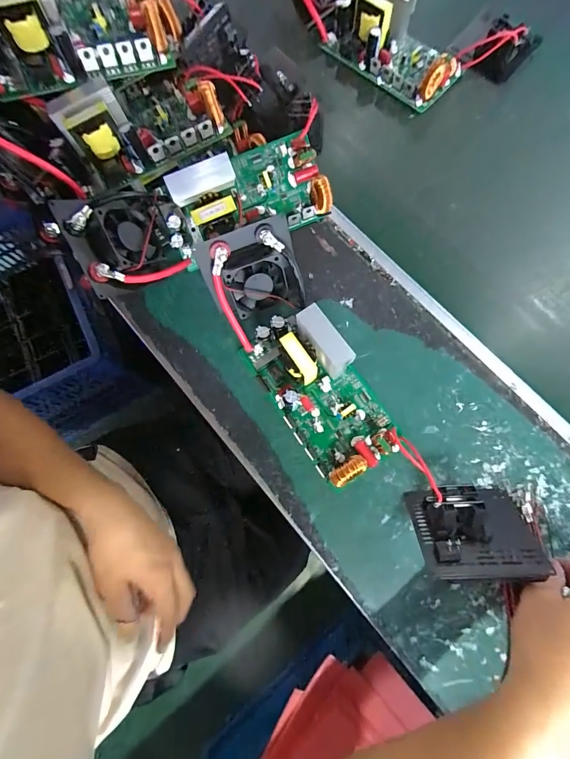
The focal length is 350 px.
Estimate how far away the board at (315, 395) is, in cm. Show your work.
Edges: (277, 315), (372, 467)
Actual size ≈ 18.6 cm
Apparent size = sqrt((372 - 277)^2 + (467 - 315)^2) = 179 px
Depth = focal length * actual size / apparent size = 350 * 18.6 / 179 = 36.4 cm
